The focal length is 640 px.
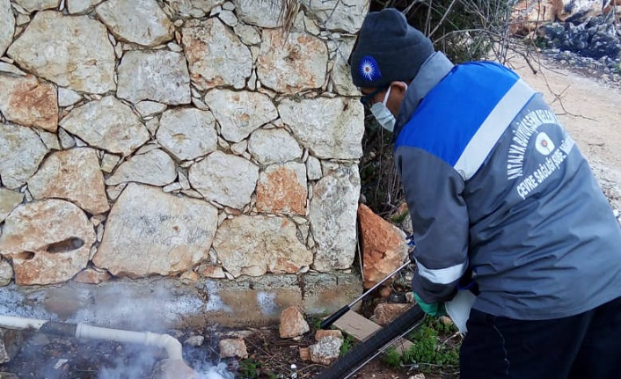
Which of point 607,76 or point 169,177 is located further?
point 607,76

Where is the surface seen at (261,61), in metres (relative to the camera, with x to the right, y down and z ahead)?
(-0.26, -0.69, 3.44)

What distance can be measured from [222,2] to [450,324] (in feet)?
7.60

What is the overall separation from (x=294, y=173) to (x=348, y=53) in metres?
0.74

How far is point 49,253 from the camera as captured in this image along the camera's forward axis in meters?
3.51

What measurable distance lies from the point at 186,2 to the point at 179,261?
4.75 ft

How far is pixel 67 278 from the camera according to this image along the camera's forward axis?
3.58 m

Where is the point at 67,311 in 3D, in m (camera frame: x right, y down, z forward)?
(-1.39, 0.70, 3.63)

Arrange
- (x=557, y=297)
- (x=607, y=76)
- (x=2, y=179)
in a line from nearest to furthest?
(x=557, y=297) < (x=2, y=179) < (x=607, y=76)

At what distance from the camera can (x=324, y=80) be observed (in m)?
3.53

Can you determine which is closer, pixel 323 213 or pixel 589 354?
pixel 589 354

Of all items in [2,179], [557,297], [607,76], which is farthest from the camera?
[607,76]

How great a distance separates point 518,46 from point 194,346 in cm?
294

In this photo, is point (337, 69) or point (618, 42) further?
point (618, 42)

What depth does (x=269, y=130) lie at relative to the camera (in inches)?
141

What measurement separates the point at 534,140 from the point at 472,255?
45 centimetres

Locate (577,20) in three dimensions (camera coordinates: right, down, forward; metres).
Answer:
(5.64, -3.57, 13.46)

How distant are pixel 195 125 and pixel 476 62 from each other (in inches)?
67.9

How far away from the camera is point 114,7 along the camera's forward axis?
10.5 ft

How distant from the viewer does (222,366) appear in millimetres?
3557

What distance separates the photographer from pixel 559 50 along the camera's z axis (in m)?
12.2

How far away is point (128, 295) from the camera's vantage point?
3684 millimetres

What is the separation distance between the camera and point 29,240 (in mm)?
3447
